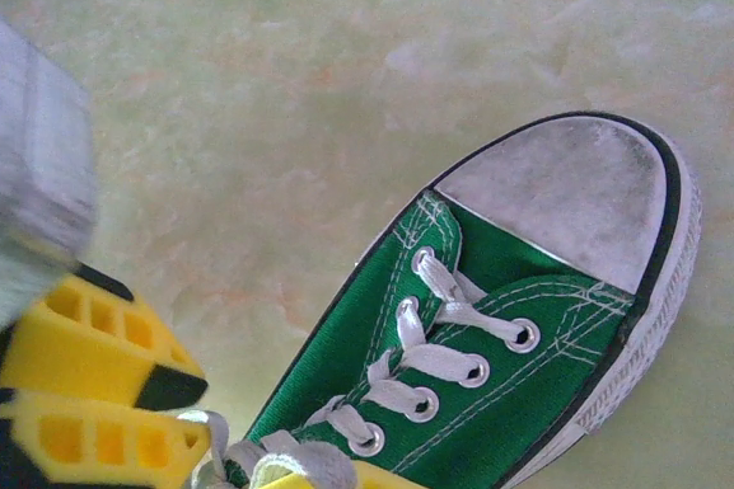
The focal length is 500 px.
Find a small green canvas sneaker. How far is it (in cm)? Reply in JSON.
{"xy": [509, 309], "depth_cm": 13.6}
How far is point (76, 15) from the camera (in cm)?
37.7
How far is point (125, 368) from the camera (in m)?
0.139
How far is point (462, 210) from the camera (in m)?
0.155
